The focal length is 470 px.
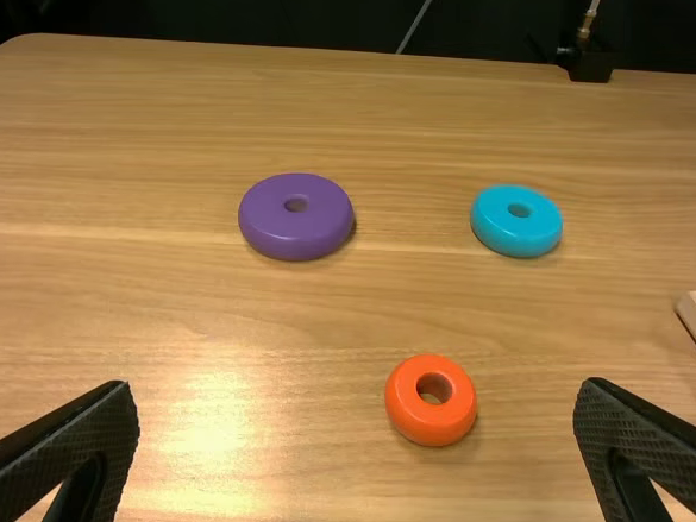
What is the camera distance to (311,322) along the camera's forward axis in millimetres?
265

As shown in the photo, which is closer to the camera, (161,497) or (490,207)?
(161,497)

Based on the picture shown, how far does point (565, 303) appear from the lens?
284 millimetres

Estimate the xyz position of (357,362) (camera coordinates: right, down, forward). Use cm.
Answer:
(0.5, 5.3, 24.8)

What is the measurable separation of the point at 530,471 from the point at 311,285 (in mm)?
151

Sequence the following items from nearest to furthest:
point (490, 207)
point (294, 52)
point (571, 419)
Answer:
point (571, 419)
point (490, 207)
point (294, 52)

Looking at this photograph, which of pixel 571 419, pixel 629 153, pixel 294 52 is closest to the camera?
pixel 571 419

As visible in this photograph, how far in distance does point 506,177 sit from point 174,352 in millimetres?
285

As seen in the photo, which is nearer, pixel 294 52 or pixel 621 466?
pixel 621 466

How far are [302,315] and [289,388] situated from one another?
4.6 cm

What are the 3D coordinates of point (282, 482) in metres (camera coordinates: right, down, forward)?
(-0.028, 0.095, 0.202)

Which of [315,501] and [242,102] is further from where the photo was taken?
[242,102]

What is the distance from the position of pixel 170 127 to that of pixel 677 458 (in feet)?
1.407

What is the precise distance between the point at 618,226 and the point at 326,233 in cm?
21.9

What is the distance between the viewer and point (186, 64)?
0.510 metres

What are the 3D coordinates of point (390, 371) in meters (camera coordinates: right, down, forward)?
(0.022, 0.058, 0.245)

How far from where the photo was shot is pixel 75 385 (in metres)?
0.229

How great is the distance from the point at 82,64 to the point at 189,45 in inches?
4.76

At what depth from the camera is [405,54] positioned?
1.958ft

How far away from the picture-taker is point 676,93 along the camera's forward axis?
0.527m

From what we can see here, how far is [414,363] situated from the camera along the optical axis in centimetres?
22.6

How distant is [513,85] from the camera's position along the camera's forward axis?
51.7 centimetres

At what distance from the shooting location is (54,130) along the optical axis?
1.311 ft
